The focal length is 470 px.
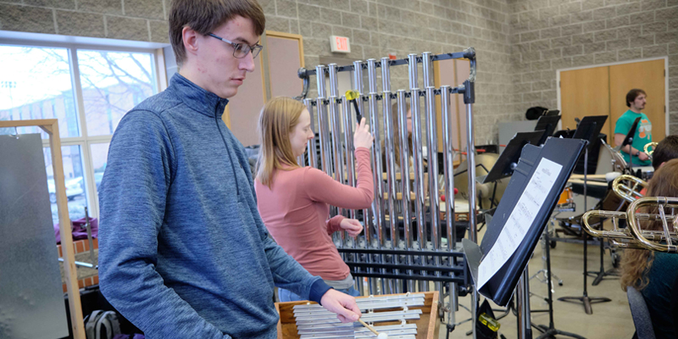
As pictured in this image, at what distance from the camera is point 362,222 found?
2.37 meters

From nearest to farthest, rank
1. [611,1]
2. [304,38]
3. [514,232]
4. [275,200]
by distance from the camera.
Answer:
[514,232] → [275,200] → [304,38] → [611,1]

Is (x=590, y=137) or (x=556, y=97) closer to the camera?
(x=590, y=137)

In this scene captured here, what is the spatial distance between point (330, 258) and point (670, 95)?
7581 millimetres

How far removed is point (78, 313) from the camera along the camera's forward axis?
2.14 meters

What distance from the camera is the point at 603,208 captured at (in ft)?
13.1

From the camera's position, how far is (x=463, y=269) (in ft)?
6.06

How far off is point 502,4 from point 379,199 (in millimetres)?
7538

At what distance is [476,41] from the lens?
7641 mm

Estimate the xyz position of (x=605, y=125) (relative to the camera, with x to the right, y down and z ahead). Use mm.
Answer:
(4460, -730, 7855)

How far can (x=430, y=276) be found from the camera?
1.93m

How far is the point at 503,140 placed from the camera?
310 inches

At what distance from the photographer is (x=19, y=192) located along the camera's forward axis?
2014 mm

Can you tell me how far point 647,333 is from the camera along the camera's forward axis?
1.70 metres

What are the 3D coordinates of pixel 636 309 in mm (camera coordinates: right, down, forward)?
(1109, 522, 1747)

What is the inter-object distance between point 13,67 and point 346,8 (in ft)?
10.9

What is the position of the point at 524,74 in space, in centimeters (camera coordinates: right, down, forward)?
(335, -173, 850)

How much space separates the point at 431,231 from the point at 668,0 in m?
7.26

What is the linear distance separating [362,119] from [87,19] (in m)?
2.32

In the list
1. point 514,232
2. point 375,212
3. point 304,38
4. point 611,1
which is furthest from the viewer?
point 611,1

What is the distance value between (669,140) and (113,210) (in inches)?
118

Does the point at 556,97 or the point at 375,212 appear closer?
the point at 375,212

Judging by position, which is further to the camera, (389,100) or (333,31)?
(333,31)
